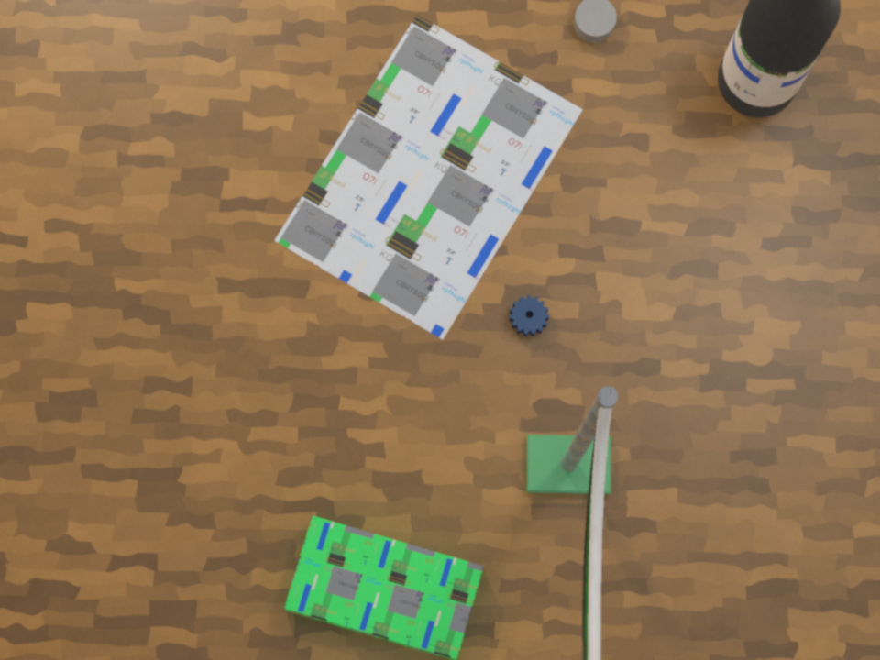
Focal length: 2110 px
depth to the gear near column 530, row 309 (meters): 2.23
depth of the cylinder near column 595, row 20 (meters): 2.29
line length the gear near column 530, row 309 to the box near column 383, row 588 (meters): 0.33
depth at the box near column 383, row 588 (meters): 2.15
